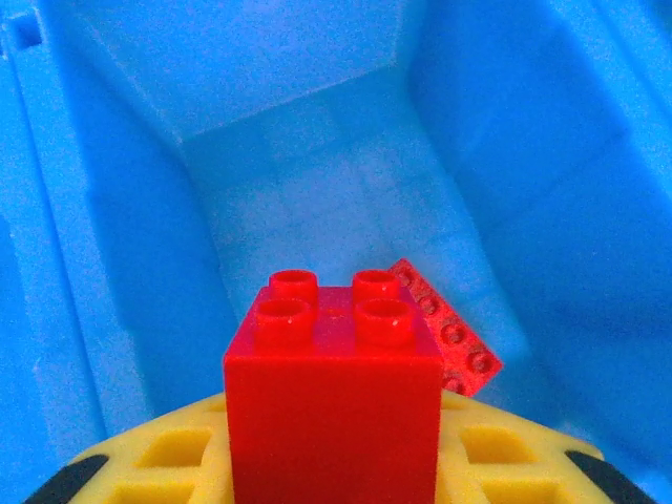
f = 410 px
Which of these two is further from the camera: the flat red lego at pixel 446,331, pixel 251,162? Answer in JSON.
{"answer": "pixel 251,162"}
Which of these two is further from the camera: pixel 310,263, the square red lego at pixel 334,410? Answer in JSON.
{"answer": "pixel 310,263"}
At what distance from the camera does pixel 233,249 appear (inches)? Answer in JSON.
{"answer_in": 8.2}
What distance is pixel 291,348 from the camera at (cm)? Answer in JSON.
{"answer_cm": 6.1}
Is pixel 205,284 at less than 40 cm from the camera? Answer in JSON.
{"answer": true}
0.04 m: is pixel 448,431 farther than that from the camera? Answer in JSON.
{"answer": true}
